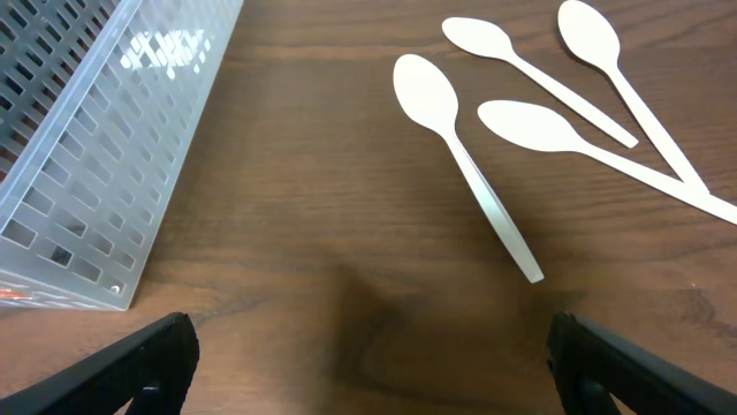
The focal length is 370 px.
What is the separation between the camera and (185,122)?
247mm

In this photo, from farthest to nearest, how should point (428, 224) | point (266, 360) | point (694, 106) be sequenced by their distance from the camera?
point (694, 106), point (428, 224), point (266, 360)

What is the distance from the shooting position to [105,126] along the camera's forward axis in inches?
6.88

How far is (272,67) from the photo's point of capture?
28.7 centimetres

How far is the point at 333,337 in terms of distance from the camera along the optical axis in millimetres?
182

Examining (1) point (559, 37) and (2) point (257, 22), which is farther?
(2) point (257, 22)

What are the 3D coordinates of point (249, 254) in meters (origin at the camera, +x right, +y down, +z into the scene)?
(-0.064, 0.027, 0.208)

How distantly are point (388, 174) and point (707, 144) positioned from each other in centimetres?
19.2

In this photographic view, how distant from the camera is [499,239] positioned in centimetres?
20.2

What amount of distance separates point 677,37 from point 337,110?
0.256 m

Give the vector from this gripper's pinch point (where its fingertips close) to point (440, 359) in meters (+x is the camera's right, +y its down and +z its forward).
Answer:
(0.035, 0.037, 0.079)

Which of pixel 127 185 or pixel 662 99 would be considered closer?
pixel 127 185

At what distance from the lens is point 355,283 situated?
195 mm

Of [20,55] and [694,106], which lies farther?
[20,55]

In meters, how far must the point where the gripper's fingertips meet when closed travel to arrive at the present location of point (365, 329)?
0.092

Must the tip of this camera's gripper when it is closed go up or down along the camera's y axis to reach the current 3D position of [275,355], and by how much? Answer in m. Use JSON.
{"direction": "down", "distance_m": 0.037}

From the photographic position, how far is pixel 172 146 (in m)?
0.232

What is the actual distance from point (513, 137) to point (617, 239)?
0.083 m

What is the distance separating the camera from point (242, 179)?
23.4 cm

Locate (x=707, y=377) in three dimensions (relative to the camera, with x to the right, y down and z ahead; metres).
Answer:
(0.149, 0.075, 0.162)

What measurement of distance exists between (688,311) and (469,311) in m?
0.103

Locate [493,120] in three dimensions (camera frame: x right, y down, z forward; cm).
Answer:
(8.4, -5.6, 24.4)

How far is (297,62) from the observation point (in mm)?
288

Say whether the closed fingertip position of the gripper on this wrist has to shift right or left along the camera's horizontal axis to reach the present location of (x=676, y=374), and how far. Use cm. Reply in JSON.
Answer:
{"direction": "right", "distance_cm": 5.2}

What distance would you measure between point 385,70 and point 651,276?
207mm

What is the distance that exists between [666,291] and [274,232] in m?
0.204

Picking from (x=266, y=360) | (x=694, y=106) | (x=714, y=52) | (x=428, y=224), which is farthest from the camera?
(x=714, y=52)
